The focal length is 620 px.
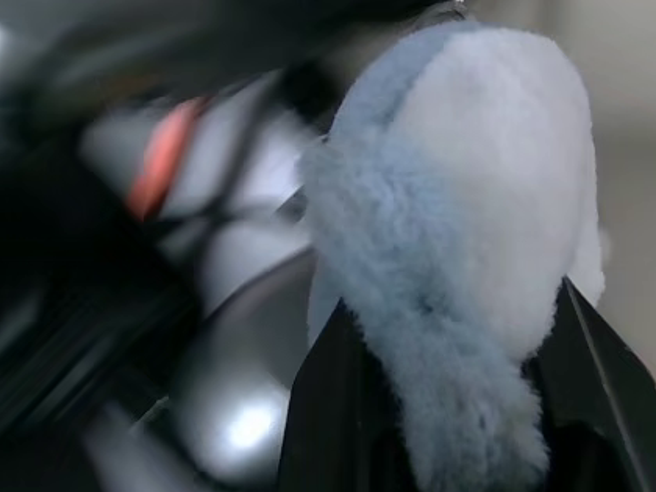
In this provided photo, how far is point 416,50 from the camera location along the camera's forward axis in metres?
0.080

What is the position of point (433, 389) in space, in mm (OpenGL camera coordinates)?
(10, -14, -61)

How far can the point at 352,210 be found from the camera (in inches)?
2.55

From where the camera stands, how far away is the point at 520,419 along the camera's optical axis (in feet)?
0.203

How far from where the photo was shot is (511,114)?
0.233ft

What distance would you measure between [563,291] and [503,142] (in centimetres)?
1.9

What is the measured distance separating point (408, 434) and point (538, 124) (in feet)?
0.130

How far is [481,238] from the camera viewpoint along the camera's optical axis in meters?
0.063

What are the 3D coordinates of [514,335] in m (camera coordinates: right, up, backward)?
(0.020, -0.009, -0.065)

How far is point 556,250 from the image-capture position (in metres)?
0.069

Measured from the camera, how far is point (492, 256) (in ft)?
0.209

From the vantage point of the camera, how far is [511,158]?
0.068 m

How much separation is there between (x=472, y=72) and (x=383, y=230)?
2.5 centimetres

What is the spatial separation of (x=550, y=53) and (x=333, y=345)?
0.173ft

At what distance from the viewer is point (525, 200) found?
0.067m

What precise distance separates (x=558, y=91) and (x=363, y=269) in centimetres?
3.9

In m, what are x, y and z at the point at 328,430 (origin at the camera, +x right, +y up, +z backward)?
(0.000, -0.017, -0.060)
